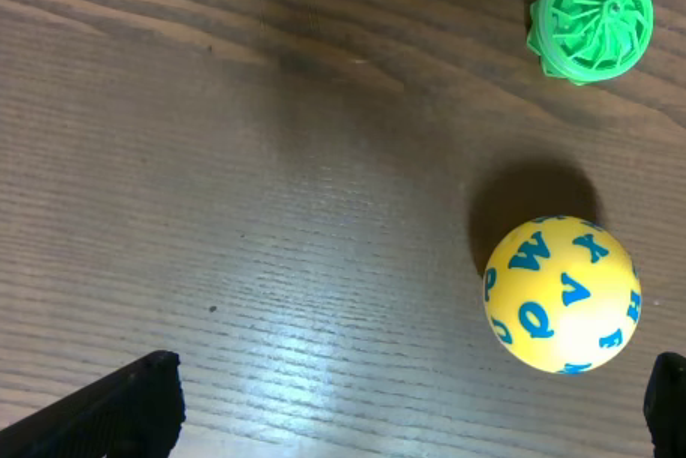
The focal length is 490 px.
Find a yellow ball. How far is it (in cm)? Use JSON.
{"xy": [562, 287], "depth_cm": 18.2}
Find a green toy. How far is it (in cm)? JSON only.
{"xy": [592, 11], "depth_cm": 20.6}
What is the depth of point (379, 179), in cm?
23.1
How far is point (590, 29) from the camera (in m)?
0.206
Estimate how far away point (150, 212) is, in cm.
22.2
